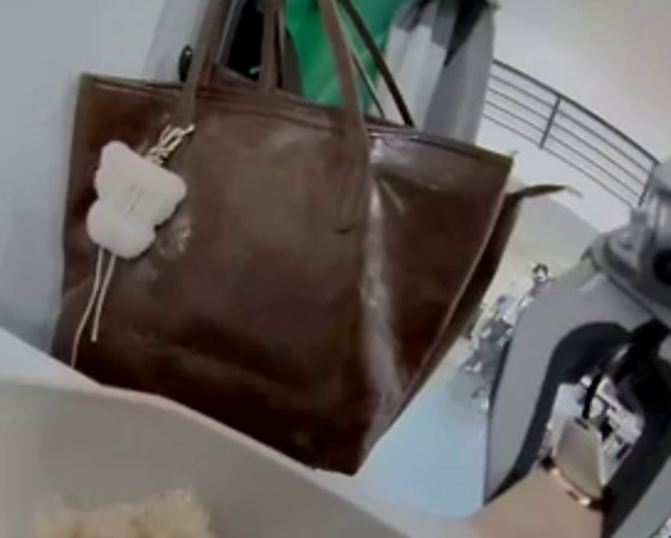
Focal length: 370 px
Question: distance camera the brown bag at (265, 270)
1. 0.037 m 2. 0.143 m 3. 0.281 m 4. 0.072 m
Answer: 3. 0.281 m

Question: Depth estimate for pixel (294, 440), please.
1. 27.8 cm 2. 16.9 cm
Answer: 1. 27.8 cm

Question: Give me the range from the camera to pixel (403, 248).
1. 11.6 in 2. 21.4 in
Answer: 1. 11.6 in

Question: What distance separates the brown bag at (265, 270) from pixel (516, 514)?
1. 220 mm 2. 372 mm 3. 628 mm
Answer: 1. 220 mm

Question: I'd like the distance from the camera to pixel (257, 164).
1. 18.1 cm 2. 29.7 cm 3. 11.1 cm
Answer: 2. 29.7 cm

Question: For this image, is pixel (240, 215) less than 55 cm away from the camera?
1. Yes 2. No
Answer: 1. Yes

